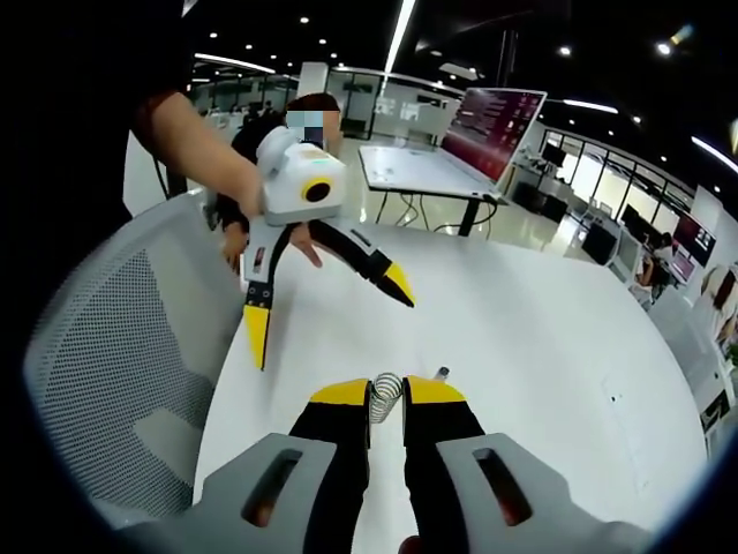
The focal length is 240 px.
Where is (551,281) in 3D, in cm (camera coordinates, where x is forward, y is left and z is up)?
(50.9, -43.8, -1.9)

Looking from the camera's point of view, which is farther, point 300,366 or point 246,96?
point 246,96

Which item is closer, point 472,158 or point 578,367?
point 578,367

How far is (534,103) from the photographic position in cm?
29.8

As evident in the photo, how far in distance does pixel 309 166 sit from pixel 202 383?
255 millimetres

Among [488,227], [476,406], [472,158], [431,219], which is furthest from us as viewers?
[488,227]

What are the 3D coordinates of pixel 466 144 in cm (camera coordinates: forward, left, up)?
(51.3, -21.3, 31.5)

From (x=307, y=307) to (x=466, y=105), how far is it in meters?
0.65

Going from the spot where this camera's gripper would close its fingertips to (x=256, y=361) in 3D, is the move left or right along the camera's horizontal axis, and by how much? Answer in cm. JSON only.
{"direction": "left", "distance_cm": 9.6}

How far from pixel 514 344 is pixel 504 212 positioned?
147.04 inches

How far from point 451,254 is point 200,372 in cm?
49.6

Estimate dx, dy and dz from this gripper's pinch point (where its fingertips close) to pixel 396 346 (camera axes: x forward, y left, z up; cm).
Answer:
(17.0, -1.7, -3.0)

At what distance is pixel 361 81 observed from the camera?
404.7 cm

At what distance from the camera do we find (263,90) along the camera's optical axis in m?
3.77

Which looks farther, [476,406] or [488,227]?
[488,227]

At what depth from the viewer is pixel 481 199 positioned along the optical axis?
1.363ft

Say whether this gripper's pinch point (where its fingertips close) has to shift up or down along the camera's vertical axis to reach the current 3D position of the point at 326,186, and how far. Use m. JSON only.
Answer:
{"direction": "up", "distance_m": 0.133}

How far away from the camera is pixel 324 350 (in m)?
0.27

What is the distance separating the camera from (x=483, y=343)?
1.048 feet

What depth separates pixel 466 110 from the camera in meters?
0.53

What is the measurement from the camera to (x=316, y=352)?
0.877 feet

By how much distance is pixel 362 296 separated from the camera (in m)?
0.36

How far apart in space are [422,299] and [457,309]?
58 millimetres

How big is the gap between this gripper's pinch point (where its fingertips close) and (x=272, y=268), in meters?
0.14

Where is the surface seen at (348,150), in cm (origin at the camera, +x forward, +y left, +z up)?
(419.1, 57.6, 232.5)

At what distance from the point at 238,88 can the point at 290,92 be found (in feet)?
4.28

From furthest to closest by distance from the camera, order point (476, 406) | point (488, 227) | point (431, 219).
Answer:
point (488, 227), point (431, 219), point (476, 406)
